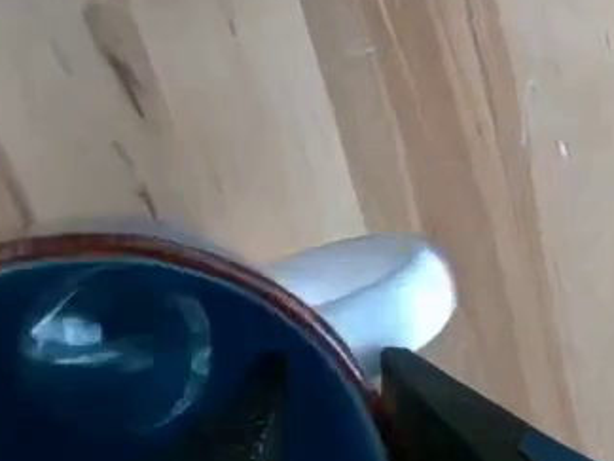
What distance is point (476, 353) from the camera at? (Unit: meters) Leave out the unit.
0.197
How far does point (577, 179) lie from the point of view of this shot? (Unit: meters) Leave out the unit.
0.191
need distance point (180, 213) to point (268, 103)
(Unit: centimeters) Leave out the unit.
4.0
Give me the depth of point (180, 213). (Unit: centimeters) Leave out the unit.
17.8
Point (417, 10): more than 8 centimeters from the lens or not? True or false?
True.
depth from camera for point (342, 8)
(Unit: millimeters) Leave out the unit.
175
